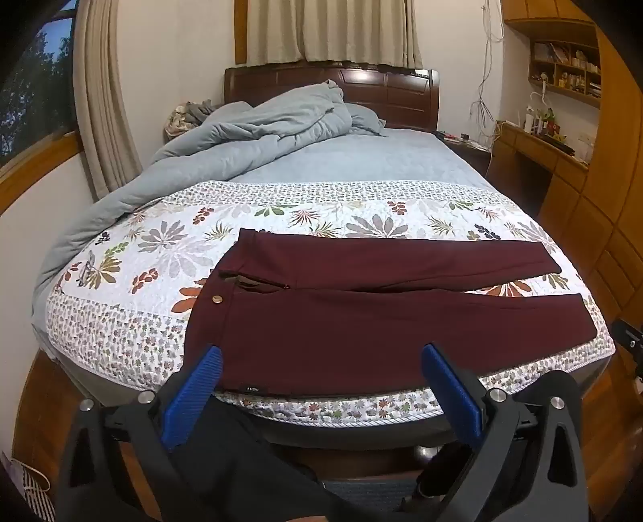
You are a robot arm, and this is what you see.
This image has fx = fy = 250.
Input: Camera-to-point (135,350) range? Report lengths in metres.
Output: 0.349m
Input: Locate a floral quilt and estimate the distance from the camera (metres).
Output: (133,321), 0.381m
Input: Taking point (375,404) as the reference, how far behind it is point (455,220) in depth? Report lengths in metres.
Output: 0.321m
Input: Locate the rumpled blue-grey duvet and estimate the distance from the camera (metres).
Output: (249,137), 1.078m
